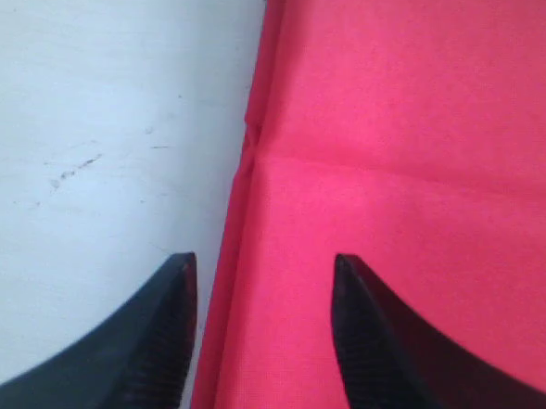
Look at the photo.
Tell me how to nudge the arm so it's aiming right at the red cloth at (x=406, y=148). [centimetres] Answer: right 6.5 / up 0.5
